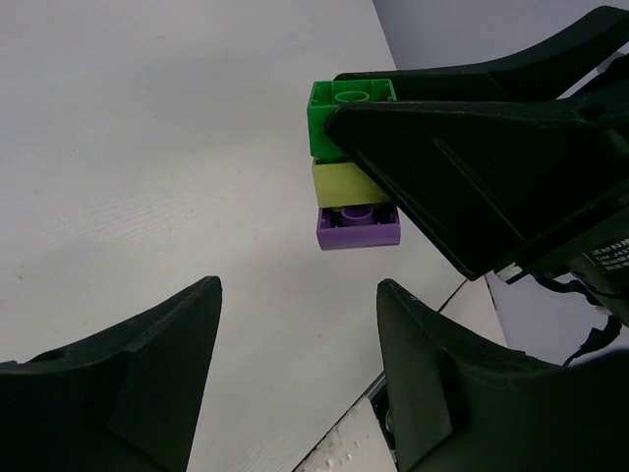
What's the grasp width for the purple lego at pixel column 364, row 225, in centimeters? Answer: 1.6 cm.
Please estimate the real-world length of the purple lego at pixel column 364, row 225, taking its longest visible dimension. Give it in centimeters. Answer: 3.1 cm.
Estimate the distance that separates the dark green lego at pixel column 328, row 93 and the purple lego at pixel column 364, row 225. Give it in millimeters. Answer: 54 mm.
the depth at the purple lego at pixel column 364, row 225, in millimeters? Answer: 148 mm.
